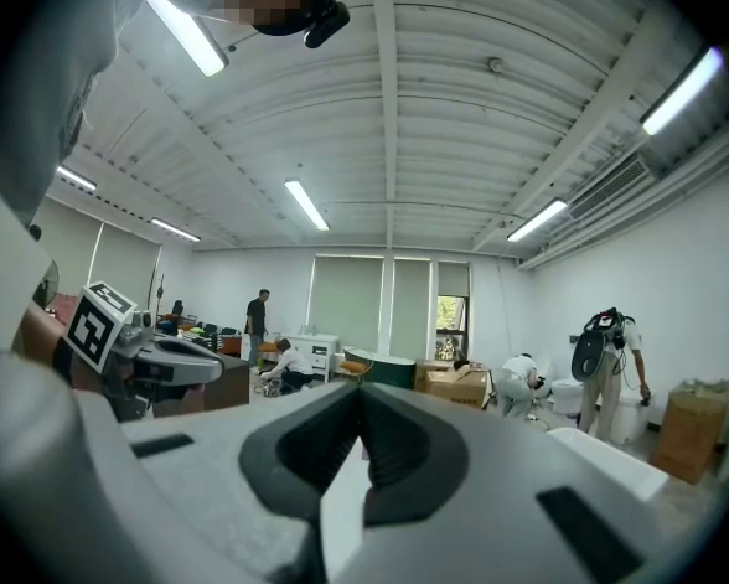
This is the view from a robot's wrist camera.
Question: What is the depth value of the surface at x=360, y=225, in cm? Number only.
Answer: 319.1

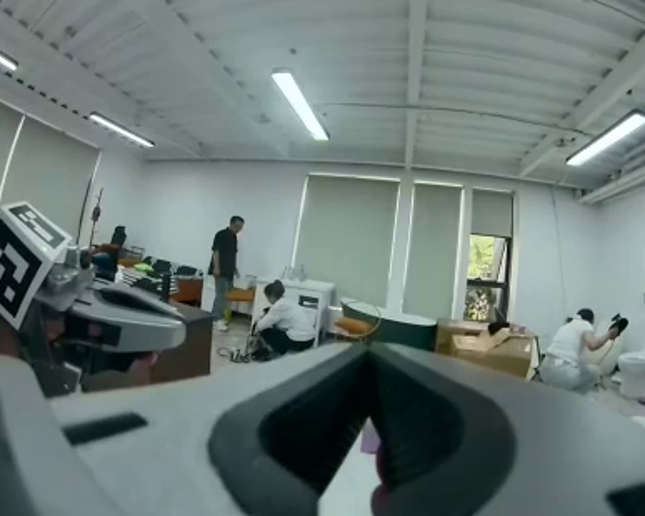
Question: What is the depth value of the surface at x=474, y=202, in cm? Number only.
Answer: 316.6

